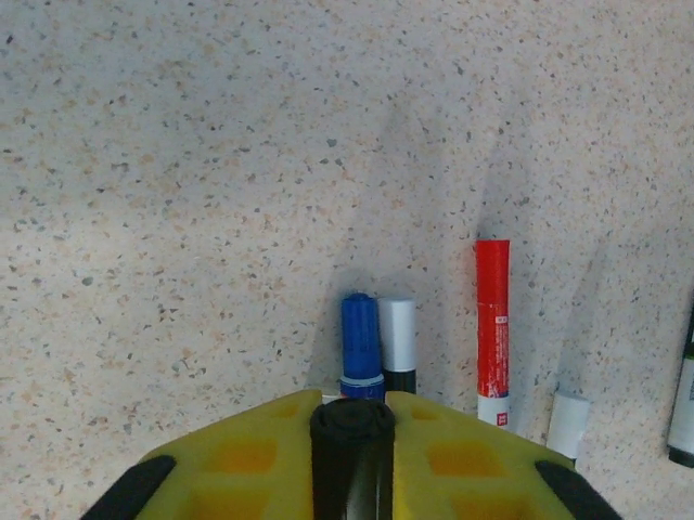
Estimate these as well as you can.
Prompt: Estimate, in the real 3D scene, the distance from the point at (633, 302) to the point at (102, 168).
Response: 287 millimetres.

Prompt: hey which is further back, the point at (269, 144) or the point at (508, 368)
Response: The point at (508, 368).

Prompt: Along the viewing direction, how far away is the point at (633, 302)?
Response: 252 millimetres.

